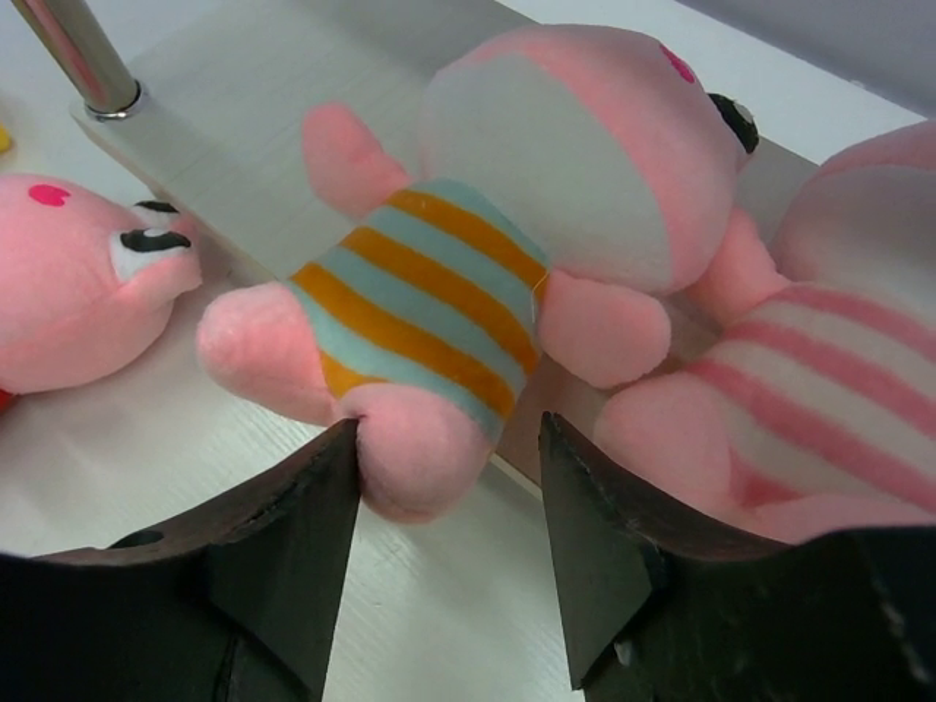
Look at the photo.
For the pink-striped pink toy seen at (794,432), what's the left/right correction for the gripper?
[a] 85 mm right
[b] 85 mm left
a
